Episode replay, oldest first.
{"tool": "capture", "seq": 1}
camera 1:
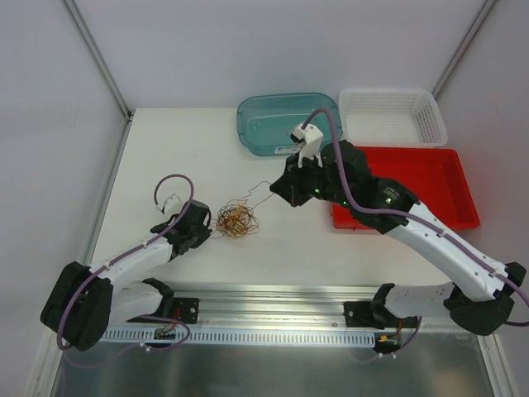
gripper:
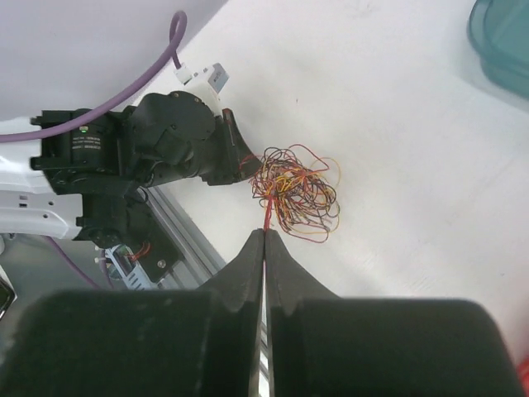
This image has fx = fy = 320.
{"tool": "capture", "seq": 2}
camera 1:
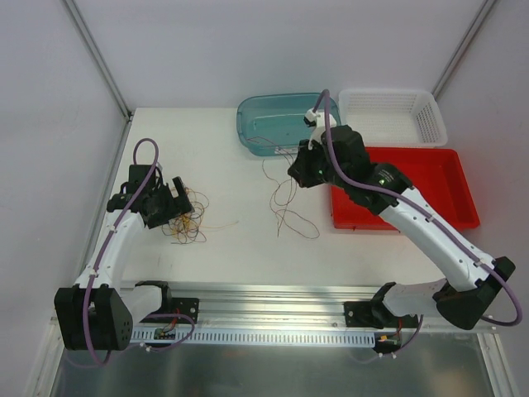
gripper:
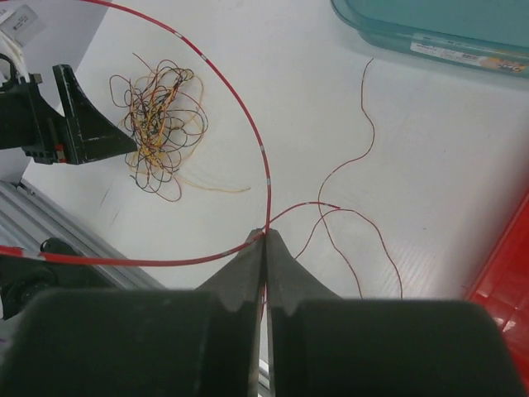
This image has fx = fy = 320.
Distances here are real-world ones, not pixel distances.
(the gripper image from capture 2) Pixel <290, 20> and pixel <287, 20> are 0.006 m apart.
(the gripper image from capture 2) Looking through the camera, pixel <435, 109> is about 0.416 m away.
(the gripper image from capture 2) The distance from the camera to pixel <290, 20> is 0.497 m.
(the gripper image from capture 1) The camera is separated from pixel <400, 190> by 0.455 m.
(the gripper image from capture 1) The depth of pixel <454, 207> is 0.427 m.
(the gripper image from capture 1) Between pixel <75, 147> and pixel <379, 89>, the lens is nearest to pixel <75, 147>.
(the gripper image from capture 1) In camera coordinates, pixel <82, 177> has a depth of 0.313 m.
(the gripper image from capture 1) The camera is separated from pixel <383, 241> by 0.445 m.
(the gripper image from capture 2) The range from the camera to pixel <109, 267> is 0.540 m.
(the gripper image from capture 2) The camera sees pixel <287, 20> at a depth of 0.499 m.
